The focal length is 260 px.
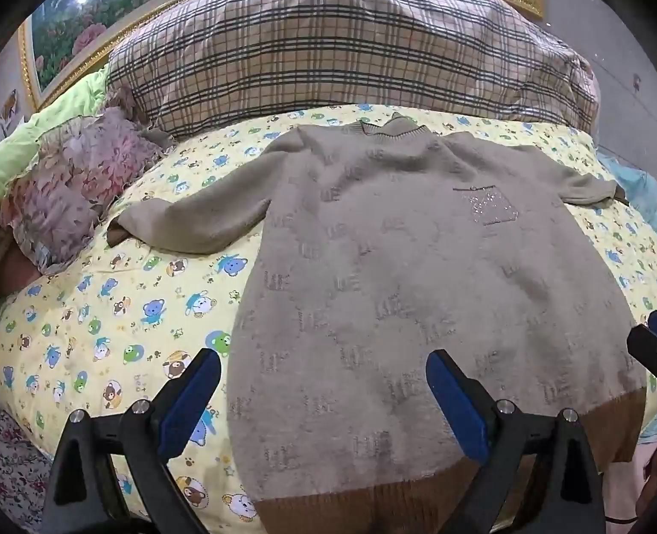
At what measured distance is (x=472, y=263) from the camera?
9.84 inches

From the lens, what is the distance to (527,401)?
0.14 metres

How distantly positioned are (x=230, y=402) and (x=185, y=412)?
11.8 centimetres

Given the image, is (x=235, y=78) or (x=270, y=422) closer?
(x=270, y=422)

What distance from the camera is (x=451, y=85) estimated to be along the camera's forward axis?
0.45 meters

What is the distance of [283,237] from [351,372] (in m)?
0.15

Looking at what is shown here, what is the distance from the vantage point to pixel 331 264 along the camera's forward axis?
257 mm

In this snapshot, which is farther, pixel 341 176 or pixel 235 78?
pixel 235 78

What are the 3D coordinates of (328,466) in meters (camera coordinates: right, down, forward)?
(0.001, 0.131, 0.137)

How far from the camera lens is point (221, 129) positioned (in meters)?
0.51

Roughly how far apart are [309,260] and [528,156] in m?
0.47

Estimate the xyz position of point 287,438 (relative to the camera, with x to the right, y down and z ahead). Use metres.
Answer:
(-0.028, 0.119, 0.153)

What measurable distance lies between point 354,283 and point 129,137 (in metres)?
0.62

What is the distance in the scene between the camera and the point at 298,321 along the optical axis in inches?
8.52

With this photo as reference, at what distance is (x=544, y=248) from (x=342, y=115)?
1.431 ft

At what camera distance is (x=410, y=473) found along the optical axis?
4.84 inches

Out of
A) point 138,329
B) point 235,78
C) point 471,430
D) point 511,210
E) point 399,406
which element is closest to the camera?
point 471,430

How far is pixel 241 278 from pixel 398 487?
24.0cm

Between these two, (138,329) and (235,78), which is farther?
(235,78)

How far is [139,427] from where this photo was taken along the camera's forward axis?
52 mm

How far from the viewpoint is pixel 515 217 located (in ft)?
0.95

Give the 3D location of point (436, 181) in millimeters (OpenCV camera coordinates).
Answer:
(164, -132, 363)

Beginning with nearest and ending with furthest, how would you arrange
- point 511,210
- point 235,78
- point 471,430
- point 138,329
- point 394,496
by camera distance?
point 471,430 < point 394,496 < point 138,329 < point 511,210 < point 235,78
